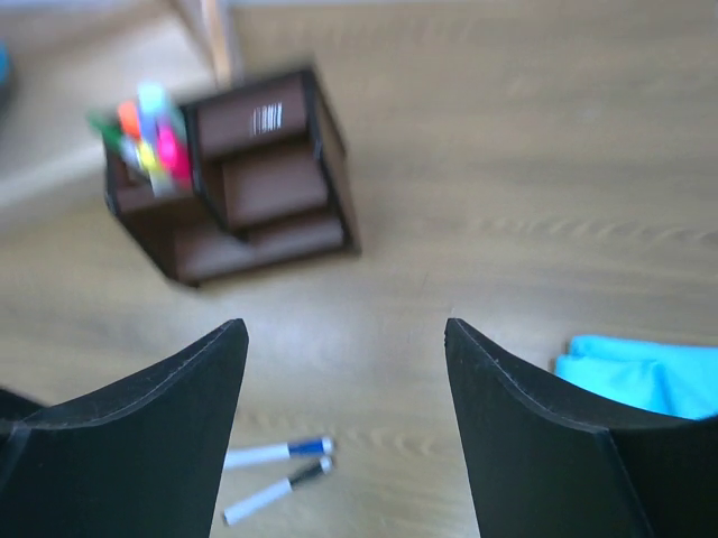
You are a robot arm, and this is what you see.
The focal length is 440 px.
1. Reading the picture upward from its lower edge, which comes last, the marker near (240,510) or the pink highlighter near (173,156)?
the pink highlighter
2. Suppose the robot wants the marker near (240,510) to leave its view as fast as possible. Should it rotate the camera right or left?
right
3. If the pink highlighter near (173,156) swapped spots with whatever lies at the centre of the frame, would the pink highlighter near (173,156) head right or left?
right
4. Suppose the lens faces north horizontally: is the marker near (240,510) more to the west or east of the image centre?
west
